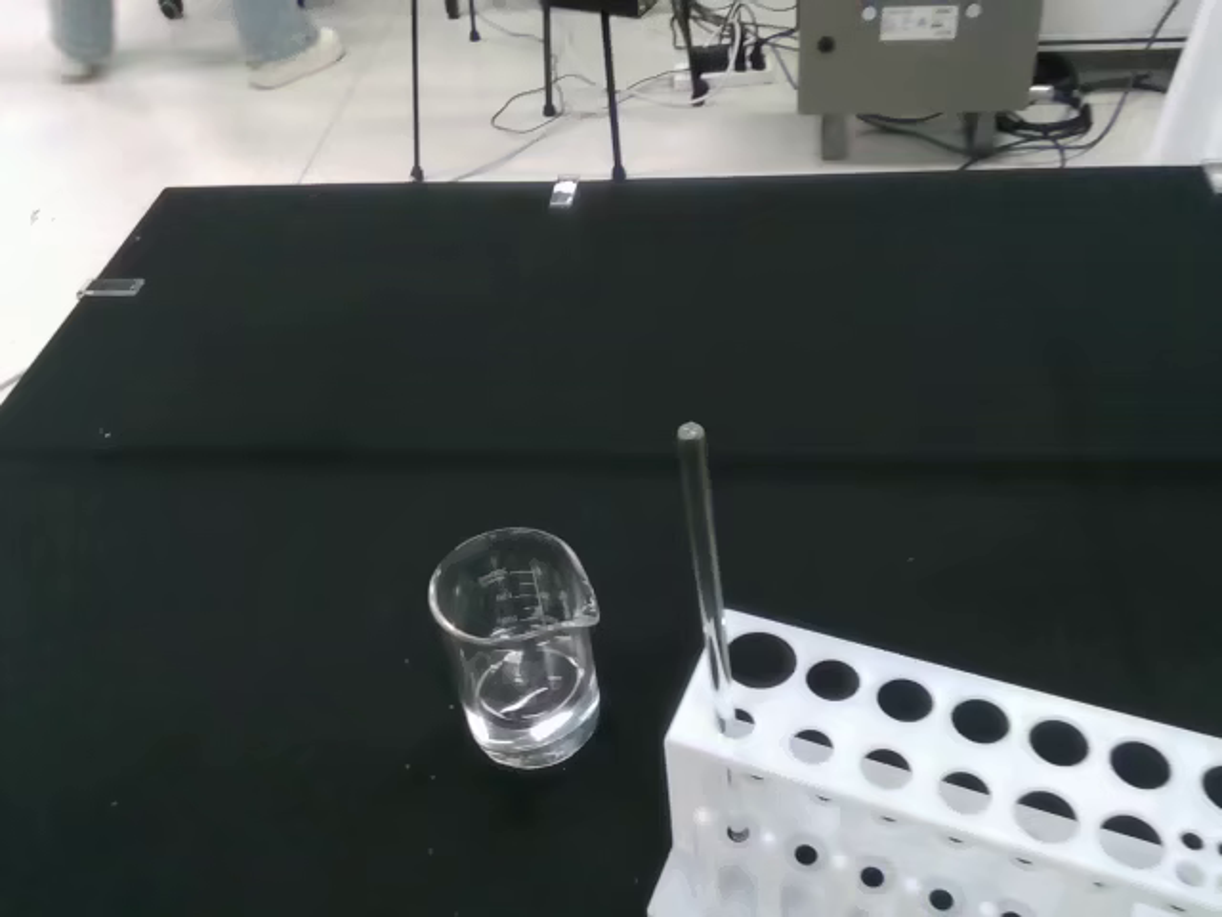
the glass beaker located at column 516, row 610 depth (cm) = 56.1
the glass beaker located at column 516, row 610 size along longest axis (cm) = 11.5
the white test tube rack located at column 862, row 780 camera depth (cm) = 43.2
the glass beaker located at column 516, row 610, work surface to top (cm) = 9.9
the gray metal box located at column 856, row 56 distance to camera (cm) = 228.8
